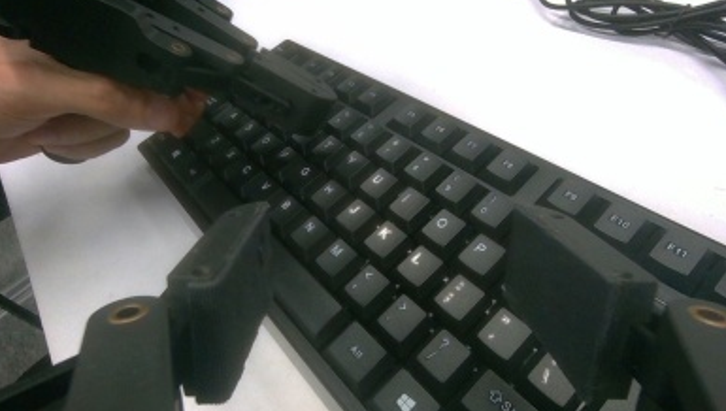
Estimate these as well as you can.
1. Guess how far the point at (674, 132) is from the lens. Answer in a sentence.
The camera is 7.7 inches from the point at (674, 132).
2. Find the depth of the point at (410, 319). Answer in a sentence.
Its depth is about 5.7 inches.
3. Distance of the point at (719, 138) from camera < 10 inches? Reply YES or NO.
YES
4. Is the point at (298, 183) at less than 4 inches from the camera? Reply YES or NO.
NO
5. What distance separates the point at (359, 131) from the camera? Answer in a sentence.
The camera is 8.2 inches from the point at (359, 131).
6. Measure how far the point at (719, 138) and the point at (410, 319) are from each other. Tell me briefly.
Approximately 6.6 inches.
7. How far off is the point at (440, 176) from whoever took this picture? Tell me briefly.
Somewhere near 7.2 inches.
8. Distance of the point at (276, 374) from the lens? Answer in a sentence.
That's 6.5 inches.
